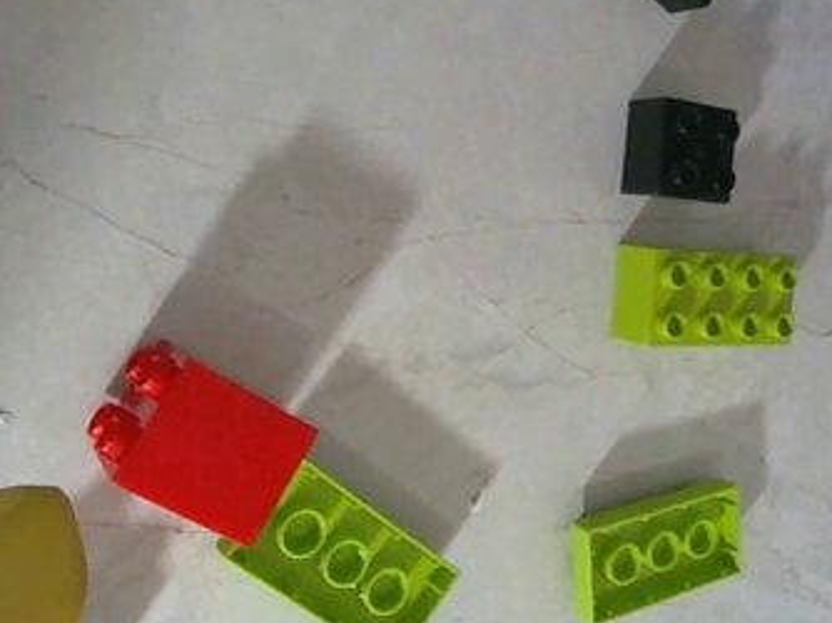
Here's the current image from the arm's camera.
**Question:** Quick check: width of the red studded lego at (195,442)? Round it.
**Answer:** Something like 3 cm.

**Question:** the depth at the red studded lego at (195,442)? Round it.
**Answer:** 23 cm or so.

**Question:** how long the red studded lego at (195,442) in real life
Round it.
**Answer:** Around 4 cm, longest side.

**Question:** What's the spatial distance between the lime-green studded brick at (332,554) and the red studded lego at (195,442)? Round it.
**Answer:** Straight line: 6 cm.

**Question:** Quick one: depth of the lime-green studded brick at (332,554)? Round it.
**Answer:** Depth: 26 cm.

